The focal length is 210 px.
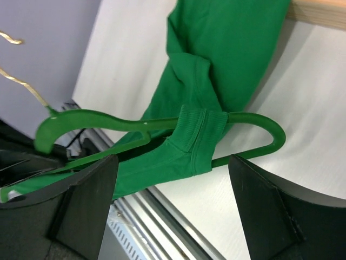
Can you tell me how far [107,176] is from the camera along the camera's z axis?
13.0 cm

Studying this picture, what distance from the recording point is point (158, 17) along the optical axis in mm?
427

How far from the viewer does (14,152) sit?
23.1cm

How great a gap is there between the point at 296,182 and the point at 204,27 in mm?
239

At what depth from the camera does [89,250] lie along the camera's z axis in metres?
0.10

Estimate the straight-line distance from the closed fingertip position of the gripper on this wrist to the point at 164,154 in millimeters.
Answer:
81

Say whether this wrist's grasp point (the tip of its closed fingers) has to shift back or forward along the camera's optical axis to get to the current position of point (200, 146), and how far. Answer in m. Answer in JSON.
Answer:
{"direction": "forward", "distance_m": 0.065}

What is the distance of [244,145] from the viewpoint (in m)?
0.29

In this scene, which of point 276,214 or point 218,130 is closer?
point 276,214

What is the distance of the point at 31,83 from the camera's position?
24.17 inches

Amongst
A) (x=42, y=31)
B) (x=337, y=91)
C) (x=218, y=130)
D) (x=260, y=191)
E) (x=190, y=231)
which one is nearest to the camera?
(x=260, y=191)

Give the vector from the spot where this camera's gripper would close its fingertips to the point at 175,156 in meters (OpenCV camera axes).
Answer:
(0.003, 0.006, 0.075)

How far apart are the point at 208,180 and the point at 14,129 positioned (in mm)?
264

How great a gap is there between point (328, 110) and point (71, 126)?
27.7cm

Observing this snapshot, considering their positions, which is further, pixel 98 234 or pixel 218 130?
pixel 218 130

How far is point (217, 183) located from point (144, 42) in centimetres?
32.8

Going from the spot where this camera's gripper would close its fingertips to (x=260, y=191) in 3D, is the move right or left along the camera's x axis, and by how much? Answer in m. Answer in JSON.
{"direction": "right", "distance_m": 0.042}

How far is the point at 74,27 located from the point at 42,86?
19.8cm

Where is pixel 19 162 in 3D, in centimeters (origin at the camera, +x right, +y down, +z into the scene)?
(-17.9, 3.5, 24.0)

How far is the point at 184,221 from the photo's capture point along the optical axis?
35.0 centimetres

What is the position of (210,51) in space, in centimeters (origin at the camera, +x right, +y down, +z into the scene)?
(4.7, -10.8, 28.4)

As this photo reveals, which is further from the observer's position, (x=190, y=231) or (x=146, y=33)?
(x=146, y=33)

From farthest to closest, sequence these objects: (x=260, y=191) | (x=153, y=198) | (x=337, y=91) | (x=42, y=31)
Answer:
(x=42, y=31) → (x=153, y=198) → (x=337, y=91) → (x=260, y=191)

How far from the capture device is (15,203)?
0.07m

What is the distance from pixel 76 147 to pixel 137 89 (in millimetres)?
293

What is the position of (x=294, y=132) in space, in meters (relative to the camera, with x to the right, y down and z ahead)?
(0.143, 0.000, 0.252)

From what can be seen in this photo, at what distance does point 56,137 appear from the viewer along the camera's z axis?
0.23m
